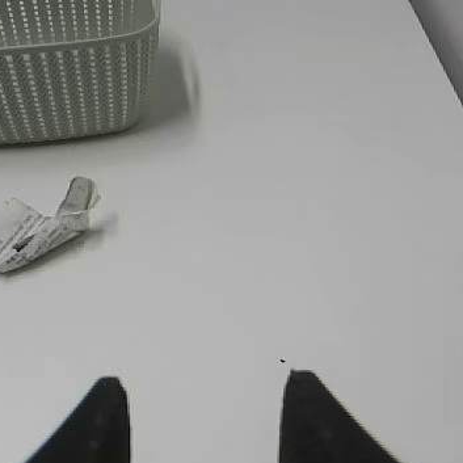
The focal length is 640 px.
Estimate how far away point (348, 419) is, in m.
0.101
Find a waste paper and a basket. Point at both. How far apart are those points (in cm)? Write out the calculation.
Waste paper: pixel (36, 230), depth ≈ 43.1 cm
Basket: pixel (16, 79), depth ≈ 45.3 cm
Gap in the image plane ≈ 10.9 cm
Depth gap = 45.3 − 43.1 = 2.2 cm
Straight-line distance = √(gap in the image plane² + depth gap²) = √(10.9² + 2.2²) = 11.1 cm
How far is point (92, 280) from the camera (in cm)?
42.7
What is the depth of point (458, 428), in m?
0.365
